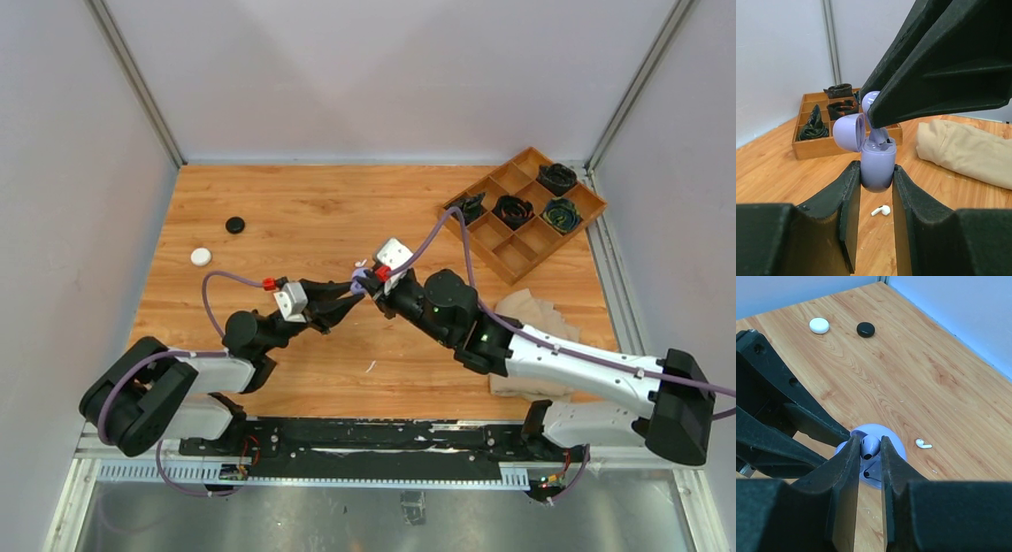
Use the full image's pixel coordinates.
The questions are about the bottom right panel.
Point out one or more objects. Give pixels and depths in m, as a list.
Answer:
- small lavender earbud (869, 447): 0.138 m

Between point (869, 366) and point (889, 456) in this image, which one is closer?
point (889, 456)

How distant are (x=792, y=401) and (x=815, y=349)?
0.414m

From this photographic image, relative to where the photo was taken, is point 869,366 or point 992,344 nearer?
point 869,366

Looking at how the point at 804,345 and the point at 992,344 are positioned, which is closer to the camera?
the point at 804,345

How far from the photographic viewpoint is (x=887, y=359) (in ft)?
1.842

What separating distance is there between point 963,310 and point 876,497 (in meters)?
0.561

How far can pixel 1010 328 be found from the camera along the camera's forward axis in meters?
0.548

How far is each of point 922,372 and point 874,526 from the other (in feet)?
1.204

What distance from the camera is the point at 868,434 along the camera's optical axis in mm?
150

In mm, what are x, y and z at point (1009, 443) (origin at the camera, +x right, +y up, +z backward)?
(294, -64, -472)

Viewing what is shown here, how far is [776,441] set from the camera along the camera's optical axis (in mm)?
154

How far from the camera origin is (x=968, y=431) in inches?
18.68

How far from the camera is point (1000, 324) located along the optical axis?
0.563 metres

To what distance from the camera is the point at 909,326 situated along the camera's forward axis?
652mm

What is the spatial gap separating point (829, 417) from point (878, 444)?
5.3 centimetres

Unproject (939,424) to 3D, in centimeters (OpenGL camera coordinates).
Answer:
(13.9, -2.3, -47.4)

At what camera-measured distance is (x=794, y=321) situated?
591mm
